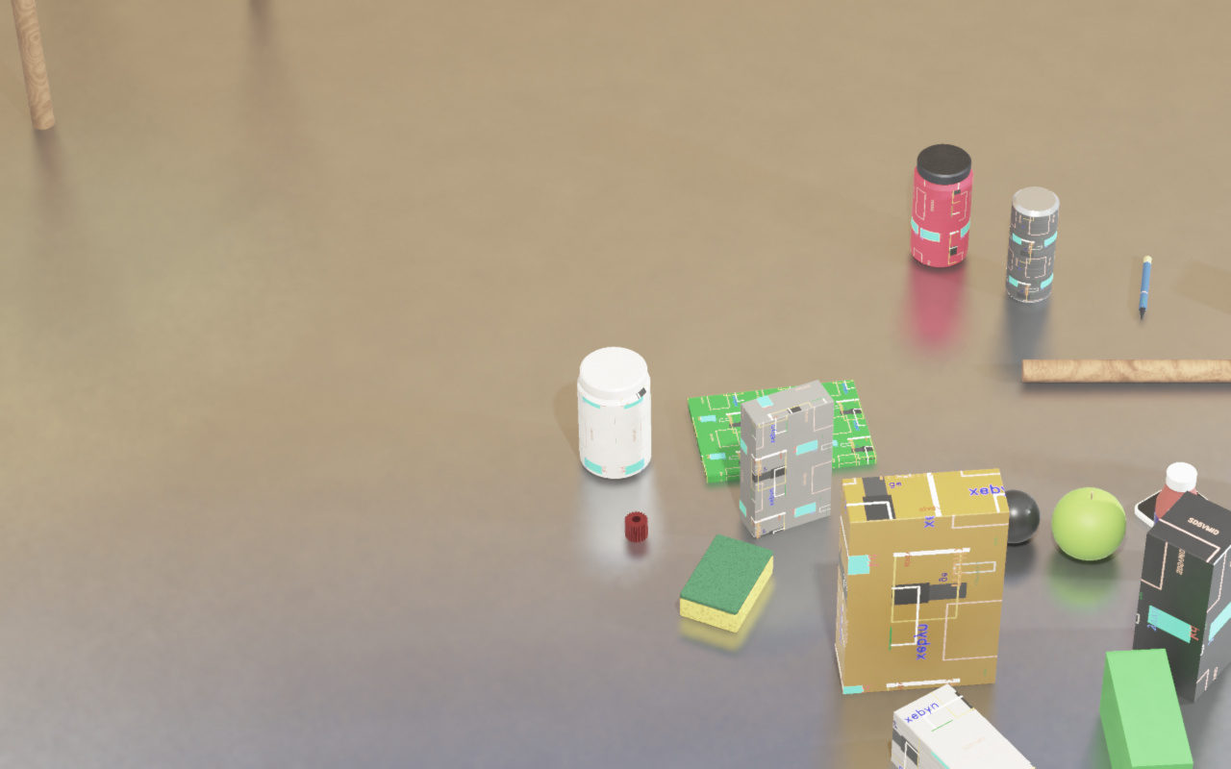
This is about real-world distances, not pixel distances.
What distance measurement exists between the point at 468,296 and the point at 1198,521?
3.183 feet

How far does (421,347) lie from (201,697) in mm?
573

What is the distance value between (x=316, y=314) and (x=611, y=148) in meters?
0.456

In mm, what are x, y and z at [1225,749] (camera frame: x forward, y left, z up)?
(3227, -604, -361)

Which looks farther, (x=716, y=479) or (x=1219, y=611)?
(x=716, y=479)

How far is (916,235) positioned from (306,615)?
876 millimetres

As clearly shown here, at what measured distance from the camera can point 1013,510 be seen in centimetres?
341.3

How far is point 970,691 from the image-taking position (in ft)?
10.800

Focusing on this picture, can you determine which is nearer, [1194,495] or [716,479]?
[1194,495]

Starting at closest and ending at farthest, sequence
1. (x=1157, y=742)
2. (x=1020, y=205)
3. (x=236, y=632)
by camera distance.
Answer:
(x=1157, y=742)
(x=236, y=632)
(x=1020, y=205)

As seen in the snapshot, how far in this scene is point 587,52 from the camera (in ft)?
13.537

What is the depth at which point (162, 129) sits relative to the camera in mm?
4022

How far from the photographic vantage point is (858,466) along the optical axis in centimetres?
354.3

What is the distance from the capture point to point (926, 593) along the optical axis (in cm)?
320.5

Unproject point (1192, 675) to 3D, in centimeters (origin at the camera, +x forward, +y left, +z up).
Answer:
(325.2, -57.5, -29.0)

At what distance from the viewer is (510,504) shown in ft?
11.513

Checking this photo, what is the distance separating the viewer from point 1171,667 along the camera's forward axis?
3.265 metres
